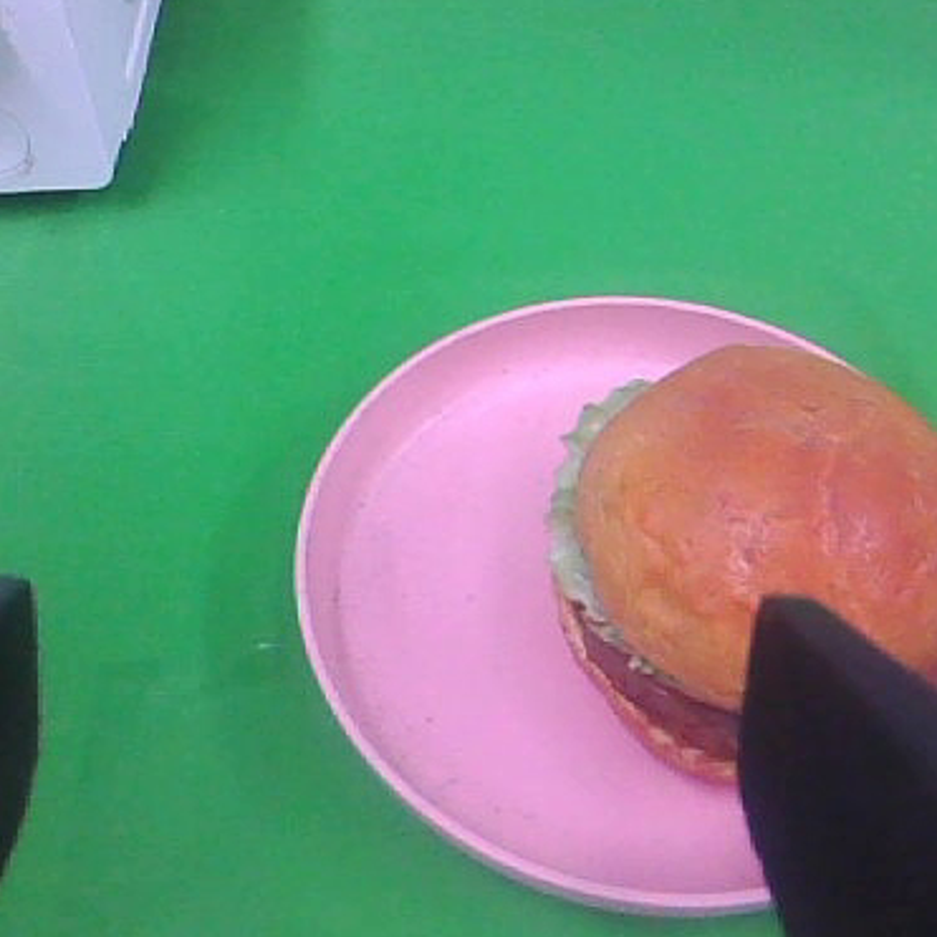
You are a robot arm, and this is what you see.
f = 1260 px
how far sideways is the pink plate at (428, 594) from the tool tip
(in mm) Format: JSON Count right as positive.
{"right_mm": 13}
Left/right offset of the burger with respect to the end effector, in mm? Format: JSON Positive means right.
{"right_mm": 92}
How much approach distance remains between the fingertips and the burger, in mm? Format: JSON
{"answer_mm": 166}
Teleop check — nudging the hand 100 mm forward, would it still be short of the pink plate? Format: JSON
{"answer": true}
